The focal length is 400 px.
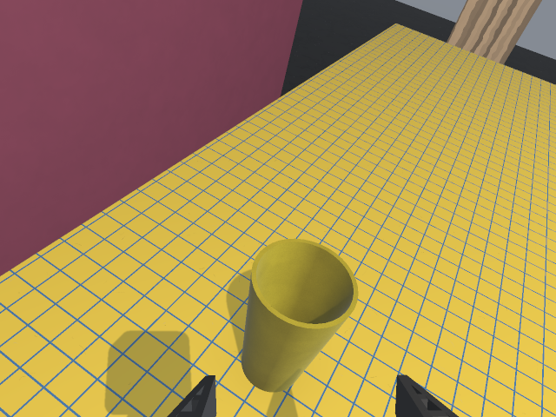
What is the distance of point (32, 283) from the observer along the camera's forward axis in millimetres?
321

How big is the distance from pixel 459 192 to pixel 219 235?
34.5 cm

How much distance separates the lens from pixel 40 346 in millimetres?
288

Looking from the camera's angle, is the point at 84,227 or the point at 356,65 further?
the point at 356,65

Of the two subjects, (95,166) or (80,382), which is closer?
(80,382)

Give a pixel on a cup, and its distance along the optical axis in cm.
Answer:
(298, 295), 29.7 cm

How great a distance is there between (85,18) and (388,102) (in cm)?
51.2

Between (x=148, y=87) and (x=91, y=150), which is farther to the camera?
(x=148, y=87)

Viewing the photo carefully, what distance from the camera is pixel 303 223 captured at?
1.443 ft

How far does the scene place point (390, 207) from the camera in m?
0.495

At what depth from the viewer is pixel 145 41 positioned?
0.744m

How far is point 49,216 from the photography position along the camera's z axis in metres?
0.746

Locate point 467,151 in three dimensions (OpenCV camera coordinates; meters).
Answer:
(0.304, -0.091, 0.646)

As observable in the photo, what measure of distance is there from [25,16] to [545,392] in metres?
0.725

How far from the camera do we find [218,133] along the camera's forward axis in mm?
1165

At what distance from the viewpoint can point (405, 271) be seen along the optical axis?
41.9 cm

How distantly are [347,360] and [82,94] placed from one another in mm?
608

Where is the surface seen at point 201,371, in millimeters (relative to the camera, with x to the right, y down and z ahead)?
(-57, 121, 299)
